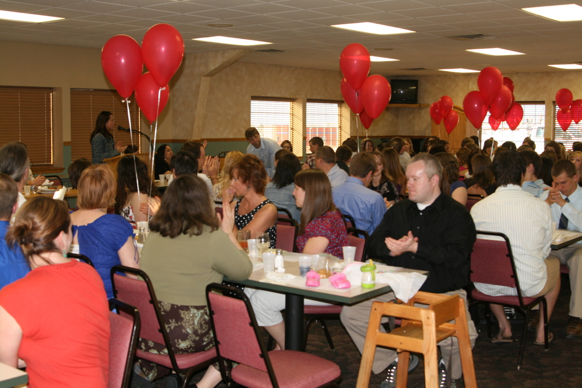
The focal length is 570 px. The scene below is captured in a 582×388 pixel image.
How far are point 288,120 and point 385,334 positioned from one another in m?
11.3

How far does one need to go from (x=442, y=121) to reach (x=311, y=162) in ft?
28.3

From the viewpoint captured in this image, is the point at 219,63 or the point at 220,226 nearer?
the point at 220,226

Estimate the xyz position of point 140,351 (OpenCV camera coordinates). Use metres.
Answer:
(-0.74, 0.78, 2.82)

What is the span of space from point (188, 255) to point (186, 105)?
8.49m

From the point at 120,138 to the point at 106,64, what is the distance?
524cm

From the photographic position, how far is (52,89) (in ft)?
30.8

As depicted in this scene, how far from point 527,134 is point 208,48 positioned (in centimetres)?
926

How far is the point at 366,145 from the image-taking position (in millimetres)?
9594

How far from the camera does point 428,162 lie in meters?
3.18

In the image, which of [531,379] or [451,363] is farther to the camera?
[531,379]

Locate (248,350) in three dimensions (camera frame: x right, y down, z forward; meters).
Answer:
(-0.18, 0.65, 2.36)

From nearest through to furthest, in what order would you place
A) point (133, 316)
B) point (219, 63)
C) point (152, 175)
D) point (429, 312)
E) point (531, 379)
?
point (133, 316), point (429, 312), point (531, 379), point (152, 175), point (219, 63)

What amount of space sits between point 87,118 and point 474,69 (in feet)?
29.3

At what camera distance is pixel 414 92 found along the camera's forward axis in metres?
15.3

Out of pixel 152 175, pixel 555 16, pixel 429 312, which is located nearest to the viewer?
pixel 429 312

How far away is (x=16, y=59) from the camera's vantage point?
28.7 feet

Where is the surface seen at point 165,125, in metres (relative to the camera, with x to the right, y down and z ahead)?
(-2.41, -1.31, 11.01)

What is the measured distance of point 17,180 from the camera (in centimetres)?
450

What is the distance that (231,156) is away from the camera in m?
5.33

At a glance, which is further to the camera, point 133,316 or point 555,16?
point 555,16

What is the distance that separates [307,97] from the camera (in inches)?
542

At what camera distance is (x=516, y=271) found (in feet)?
12.0
